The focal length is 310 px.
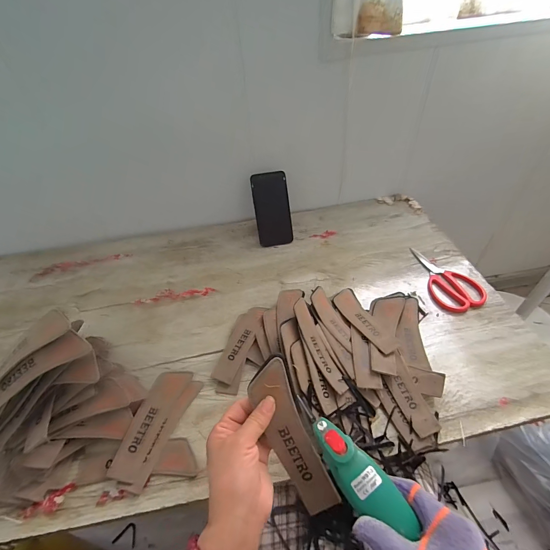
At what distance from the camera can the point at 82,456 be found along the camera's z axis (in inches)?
17.59

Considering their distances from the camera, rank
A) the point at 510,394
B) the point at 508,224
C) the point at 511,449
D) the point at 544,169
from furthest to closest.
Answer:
the point at 508,224 → the point at 544,169 → the point at 511,449 → the point at 510,394

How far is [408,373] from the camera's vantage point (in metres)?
0.49

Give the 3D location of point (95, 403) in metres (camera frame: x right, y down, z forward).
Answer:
(-0.256, 0.184, 0.440)

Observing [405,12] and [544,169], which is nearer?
[405,12]

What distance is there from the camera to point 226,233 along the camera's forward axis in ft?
2.68

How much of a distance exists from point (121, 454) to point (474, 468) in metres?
0.90

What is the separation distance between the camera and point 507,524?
2.594 feet

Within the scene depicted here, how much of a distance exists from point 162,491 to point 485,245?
126.3 cm

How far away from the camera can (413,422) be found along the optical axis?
450mm

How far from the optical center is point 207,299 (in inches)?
25.38

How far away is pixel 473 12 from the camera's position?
717 millimetres

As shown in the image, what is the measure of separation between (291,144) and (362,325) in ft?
1.49

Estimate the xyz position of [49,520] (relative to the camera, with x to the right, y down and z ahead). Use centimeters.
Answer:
(-29.2, 31.8, 40.0)

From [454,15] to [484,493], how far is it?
1.19m

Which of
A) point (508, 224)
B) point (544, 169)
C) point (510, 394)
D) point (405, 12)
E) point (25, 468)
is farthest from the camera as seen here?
point (508, 224)

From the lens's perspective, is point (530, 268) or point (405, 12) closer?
point (405, 12)

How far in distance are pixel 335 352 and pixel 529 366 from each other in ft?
1.04

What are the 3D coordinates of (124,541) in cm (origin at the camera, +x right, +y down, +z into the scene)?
(-39.4, 69.9, 80.9)

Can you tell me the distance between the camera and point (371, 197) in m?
0.88

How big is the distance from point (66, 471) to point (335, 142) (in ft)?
2.60

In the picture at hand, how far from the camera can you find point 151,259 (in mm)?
751

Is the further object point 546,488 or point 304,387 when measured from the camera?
point 546,488
